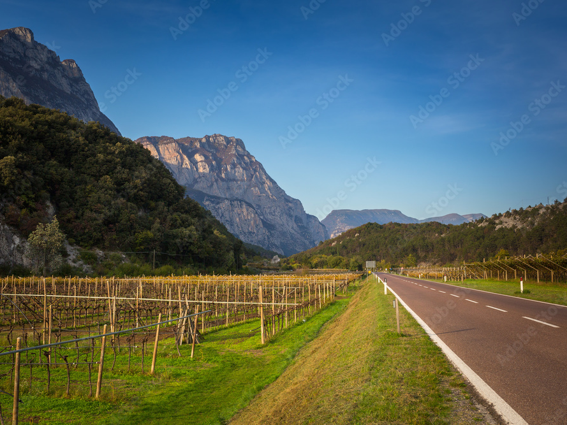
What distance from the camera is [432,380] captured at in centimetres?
622

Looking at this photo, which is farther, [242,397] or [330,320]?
[330,320]

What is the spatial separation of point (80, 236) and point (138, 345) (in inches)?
2282

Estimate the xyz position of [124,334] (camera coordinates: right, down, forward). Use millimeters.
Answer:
(-8894, 6824, 20326)

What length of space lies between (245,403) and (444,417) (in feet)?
20.4

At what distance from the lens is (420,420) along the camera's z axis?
4789 millimetres

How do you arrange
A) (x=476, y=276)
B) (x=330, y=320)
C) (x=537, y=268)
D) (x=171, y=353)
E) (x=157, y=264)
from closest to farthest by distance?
(x=171, y=353) < (x=330, y=320) < (x=537, y=268) < (x=476, y=276) < (x=157, y=264)

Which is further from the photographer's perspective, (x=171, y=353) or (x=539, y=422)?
(x=171, y=353)

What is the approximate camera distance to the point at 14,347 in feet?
51.5

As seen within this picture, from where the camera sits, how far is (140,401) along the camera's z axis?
33.0ft

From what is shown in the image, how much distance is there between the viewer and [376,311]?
1699 cm

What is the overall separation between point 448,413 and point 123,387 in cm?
967

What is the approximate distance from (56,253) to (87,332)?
4158 cm

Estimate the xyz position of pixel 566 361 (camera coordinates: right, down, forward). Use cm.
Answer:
(514, 273, 689)

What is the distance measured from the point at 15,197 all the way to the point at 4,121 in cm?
1749

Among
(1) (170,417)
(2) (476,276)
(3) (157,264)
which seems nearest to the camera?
(1) (170,417)

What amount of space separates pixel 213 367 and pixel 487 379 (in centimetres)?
1054

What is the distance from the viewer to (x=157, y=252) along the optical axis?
77098 millimetres

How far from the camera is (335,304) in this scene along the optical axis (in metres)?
34.5

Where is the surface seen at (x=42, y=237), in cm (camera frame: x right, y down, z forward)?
(-3499, 363, 5232)

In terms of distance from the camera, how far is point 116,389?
1076 centimetres

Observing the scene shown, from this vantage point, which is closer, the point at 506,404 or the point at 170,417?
the point at 506,404

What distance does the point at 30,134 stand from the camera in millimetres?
73057
